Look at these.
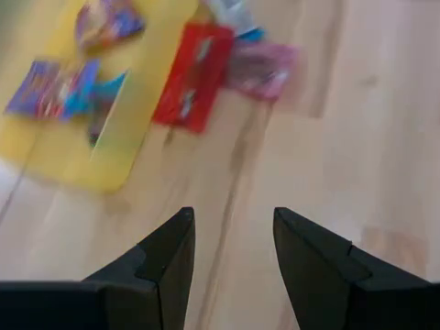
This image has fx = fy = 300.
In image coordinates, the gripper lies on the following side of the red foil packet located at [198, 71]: right.
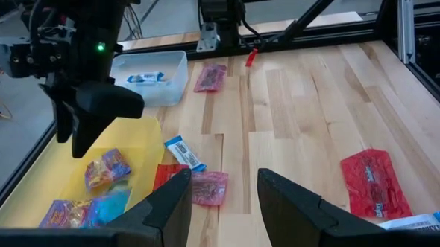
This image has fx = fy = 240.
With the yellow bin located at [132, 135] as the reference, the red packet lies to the right in the picture.
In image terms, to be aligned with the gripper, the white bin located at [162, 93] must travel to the right.
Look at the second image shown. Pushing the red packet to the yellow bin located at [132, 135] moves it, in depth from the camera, farther
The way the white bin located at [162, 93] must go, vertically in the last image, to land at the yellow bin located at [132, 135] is down.
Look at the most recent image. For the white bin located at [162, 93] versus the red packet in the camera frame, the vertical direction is up.
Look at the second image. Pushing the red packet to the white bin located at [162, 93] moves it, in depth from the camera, farther
